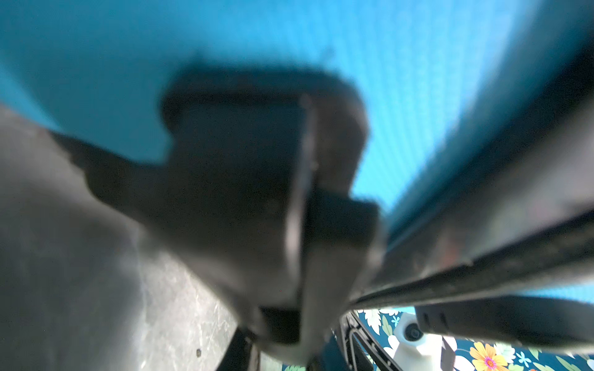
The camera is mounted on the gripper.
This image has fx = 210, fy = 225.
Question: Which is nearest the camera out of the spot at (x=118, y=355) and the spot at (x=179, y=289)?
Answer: The spot at (x=118, y=355).

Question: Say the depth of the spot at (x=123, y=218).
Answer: 7.6 cm.

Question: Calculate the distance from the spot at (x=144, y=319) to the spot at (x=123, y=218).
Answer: 4.2 cm.

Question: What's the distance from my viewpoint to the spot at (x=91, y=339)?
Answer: 6.6 cm.

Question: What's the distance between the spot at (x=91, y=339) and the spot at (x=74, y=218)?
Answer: 3.8 cm.

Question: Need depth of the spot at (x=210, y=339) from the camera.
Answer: 14.1 cm.

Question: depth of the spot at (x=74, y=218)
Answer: 6.0 cm.

